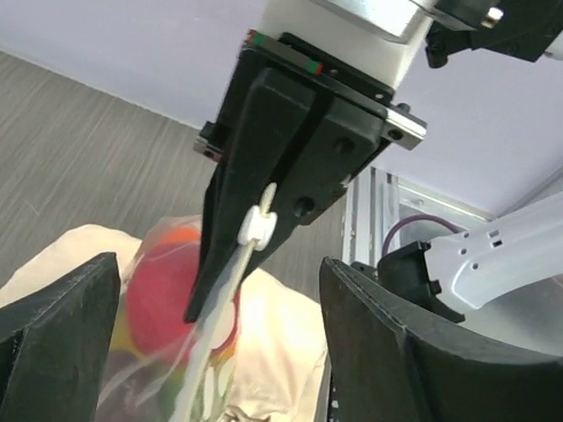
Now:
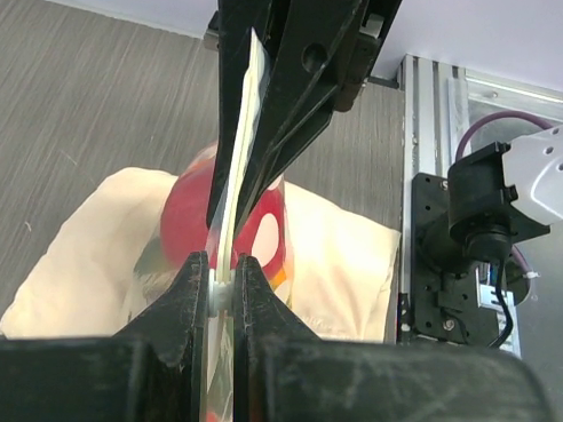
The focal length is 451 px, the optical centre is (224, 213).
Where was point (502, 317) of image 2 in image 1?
hidden
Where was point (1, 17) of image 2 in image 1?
out of view
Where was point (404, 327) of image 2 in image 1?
[334, 404]
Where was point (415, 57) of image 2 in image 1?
hidden
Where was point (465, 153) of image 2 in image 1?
[391, 247]
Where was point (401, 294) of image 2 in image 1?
[333, 371]
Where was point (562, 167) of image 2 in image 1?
[475, 267]
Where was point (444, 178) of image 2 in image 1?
[375, 268]
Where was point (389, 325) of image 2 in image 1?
[321, 400]
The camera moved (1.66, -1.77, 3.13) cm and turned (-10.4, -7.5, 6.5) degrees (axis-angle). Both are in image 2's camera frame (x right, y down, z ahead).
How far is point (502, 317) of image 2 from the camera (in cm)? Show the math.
In image 1: hidden, so can't triangulate
Depth ≈ 47.5 cm
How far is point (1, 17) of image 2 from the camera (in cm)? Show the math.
In image 1: out of view, so can't triangulate
Depth ≈ 59.5 cm
